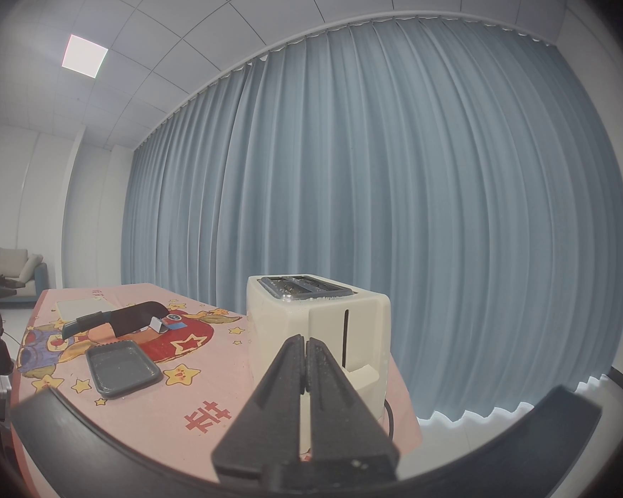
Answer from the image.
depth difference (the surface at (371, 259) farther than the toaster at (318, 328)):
72.0 centimetres.
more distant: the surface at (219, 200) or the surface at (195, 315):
The surface at (219, 200).
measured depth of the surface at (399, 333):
82.7 centimetres.
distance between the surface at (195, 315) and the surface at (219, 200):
100.7 centimetres.
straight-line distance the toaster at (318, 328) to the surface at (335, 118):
117.2 centimetres.
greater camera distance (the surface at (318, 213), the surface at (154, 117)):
The surface at (154, 117).
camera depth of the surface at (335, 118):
95.0 centimetres.
